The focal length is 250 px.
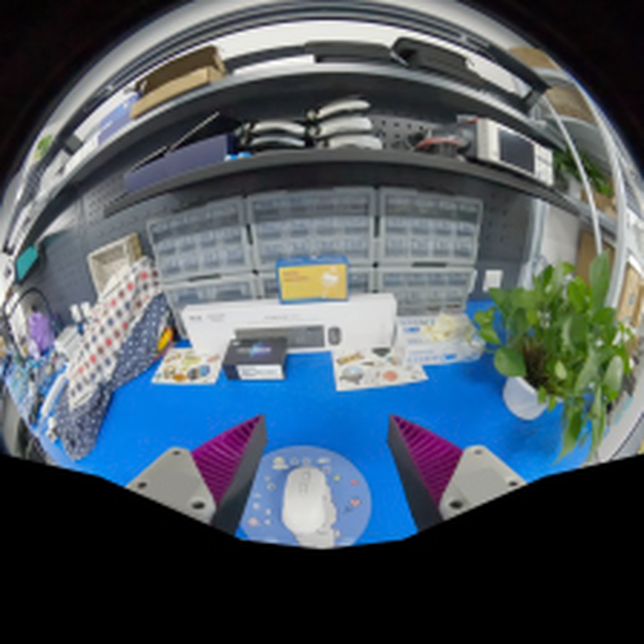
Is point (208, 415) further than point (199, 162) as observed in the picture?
Yes

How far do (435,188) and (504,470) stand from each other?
0.753 m

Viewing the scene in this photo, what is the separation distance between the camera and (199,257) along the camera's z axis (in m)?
0.561

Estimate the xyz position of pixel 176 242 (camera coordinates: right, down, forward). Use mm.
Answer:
(-367, -197, 535)

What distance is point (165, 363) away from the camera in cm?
60.9

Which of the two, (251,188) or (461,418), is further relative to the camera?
(251,188)

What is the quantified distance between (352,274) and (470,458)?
53.6 cm

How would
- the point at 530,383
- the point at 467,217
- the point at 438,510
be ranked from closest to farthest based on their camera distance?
the point at 438,510 → the point at 530,383 → the point at 467,217

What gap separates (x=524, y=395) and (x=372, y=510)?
0.358 meters

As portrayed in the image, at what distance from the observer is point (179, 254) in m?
0.552

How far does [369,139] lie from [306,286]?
0.335 m

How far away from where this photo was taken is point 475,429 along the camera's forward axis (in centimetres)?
39.1

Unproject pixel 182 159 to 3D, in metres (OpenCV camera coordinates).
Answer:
(-0.281, -0.325, 0.364)

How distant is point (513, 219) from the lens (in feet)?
2.085

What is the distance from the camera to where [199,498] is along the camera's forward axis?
0.206ft

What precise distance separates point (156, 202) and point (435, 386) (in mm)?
946

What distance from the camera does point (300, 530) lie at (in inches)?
10.56

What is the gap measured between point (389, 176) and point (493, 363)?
57.4 centimetres

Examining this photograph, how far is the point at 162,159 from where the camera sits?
0.359m

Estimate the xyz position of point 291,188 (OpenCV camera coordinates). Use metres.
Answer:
(-0.084, -0.362, 0.616)

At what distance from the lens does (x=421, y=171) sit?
0.582m

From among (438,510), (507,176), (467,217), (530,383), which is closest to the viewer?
(438,510)
